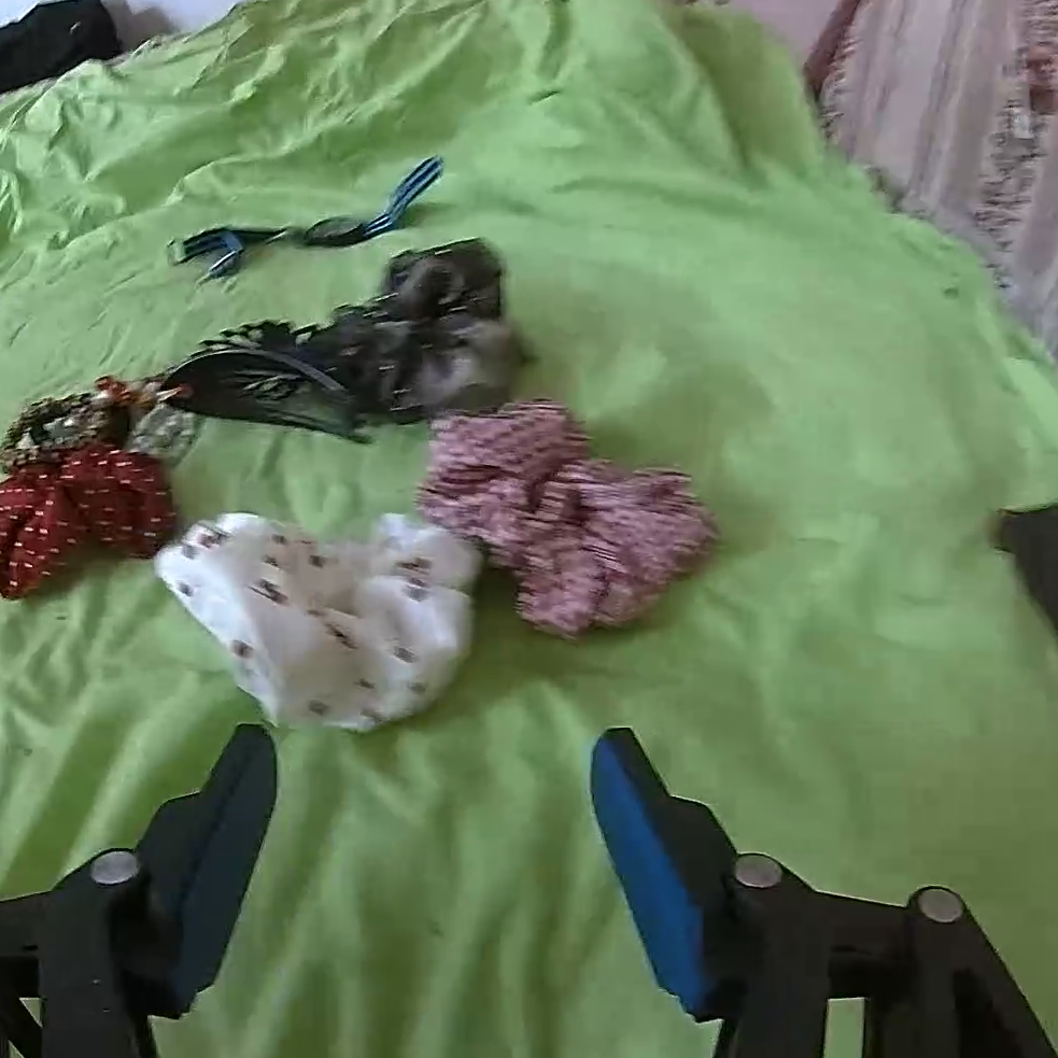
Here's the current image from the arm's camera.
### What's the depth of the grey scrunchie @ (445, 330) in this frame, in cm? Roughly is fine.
27

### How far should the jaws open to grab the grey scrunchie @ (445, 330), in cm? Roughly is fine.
8

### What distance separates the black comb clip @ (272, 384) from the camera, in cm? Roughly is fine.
30

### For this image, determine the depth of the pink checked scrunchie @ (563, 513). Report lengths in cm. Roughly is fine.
20

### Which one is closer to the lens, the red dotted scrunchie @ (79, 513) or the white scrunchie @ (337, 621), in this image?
white scrunchie

